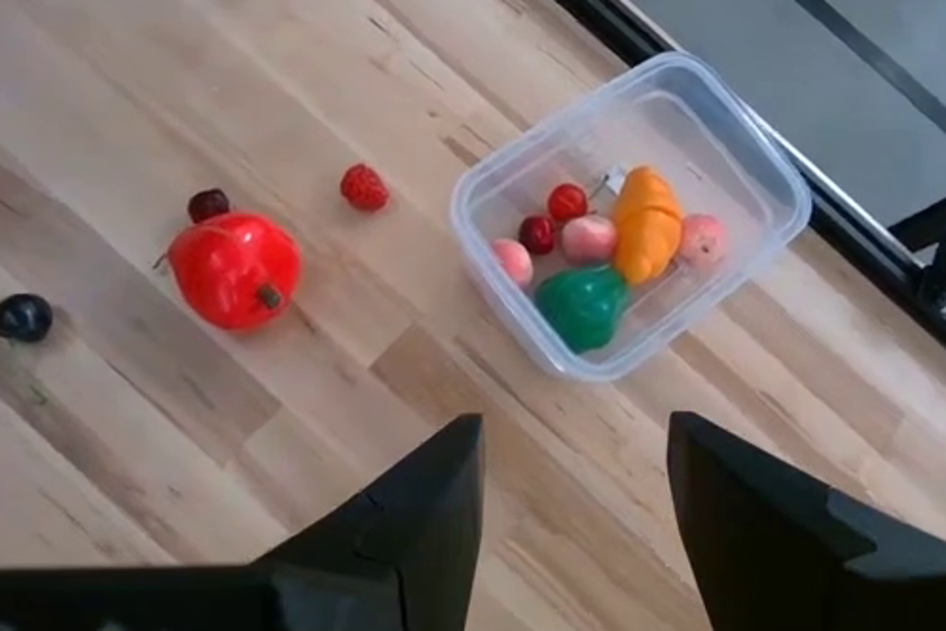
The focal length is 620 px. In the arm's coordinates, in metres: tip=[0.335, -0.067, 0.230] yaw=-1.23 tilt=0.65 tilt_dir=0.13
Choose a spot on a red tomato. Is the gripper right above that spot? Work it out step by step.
Red tomato: at (234, 254)
Going straight down, the gripper lands at: (476, 480)
Error right in the picture: about -0.123 m
Error up in the picture: about 0.102 m
Picture right, in the arm's axes = (cos(yaw), sin(yaw)) = (cos(-1.23), sin(-1.23)) = (0.334, -0.942)
Picture up, in the arm's axes = (-sin(yaw), cos(yaw)) = (0.942, 0.334)
Move = error right * picture right + error up * picture up = -0.123 * (0.334, -0.942) + 0.102 * (0.942, 0.334) = (0.055, 0.150) m
New position = tip + move = (0.335, -0.067) + (0.055, 0.150) = (0.390, 0.083) m
Distance to move = sqrt(0.055^2 + 0.150^2) = 0.160 m
Lined up (within 0.02 m)? 0.160 >= 0.02, so no
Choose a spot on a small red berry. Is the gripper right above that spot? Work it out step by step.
Small red berry: at (364, 190)
Going straight down, the gripper lands at: (476, 480)
Error right in the picture: about -0.070 m
Error up in the picture: about 0.159 m
Picture right, in the arm's axes = (cos(yaw), sin(yaw)) = (cos(-1.23), sin(-1.23)) = (0.334, -0.942)
Picture up, in the arm's axes = (-sin(yaw), cos(yaw)) = (0.942, 0.334)
Move = error right * picture right + error up * picture up = -0.070 * (0.334, -0.942) + 0.159 * (0.942, 0.334) = (0.126, 0.119) m
New position = tip + move = (0.335, -0.067) + (0.126, 0.119) = (0.461, 0.052) m
Distance to move = sqrt(0.126^2 + 0.119^2) = 0.173 m
Lined up (within 0.02 m)? 0.173 >= 0.02, so no
